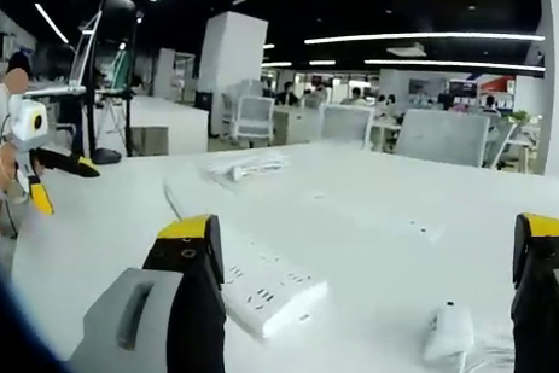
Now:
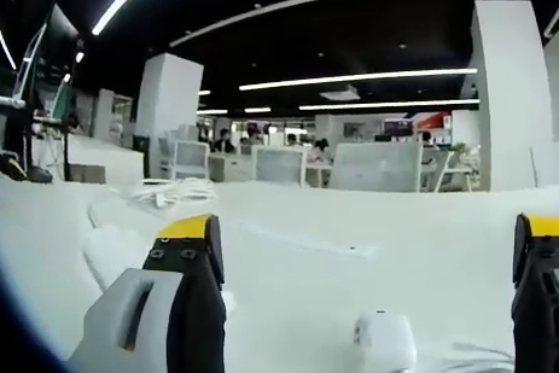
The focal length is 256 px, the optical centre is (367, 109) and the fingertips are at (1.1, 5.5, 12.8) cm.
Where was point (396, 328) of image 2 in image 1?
[462, 319]
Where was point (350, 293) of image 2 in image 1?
[419, 278]
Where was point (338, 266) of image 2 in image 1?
[409, 249]
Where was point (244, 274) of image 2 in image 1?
[319, 251]
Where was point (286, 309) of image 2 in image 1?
[366, 292]
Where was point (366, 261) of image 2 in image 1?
[433, 245]
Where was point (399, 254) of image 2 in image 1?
[462, 240]
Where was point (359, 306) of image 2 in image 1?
[428, 292]
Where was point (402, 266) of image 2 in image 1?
[465, 253]
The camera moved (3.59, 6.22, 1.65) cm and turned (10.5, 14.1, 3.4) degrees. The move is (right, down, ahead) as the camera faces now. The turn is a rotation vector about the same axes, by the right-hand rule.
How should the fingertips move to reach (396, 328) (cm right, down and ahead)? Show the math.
Same point in image 1: (462, 319)
Lens distortion: too large to triangulate
Depth: about 11.2 cm
Right of the camera: about 1.8 cm
Down from the camera: about 13.3 cm
From the fingertips = (right, down, depth) - fingertips = (1.8, 13.3, 11.2) - (1.1, 5.5, 12.8) = (0.7, 7.8, -1.6) cm
Is that point where the fingertips would close? no
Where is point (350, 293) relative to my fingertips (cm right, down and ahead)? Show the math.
Same point in image 1: (419, 278)
Lens distortion: noticeable, but triangulation still works here
Without the rotation = (419, 278) rotated by (-10.5, -14.1, -3.4) degrees = (371, 347)
Parallax in y = 347 - 293 = 54 px
Pixels from centre = 347 - 109 = 238 px
Depth = (focal length * move down - pixels from centre * move ahead) / parallax = (256 * 6.22 - 238 * 1.65) / 54 = (1592.32 - 392.7) / 54 = 1199.62 / 54 = 22.2 cm
Right of the camera: about -1.8 cm
Down from the camera: about 19.8 cm
From the fingertips = (right, down, depth) - fingertips = (-1.8, 19.8, 22.2) - (1.1, 5.5, 12.8) = (-2.9, 14.3, 9.4) cm
Is that point where the fingertips would close? no
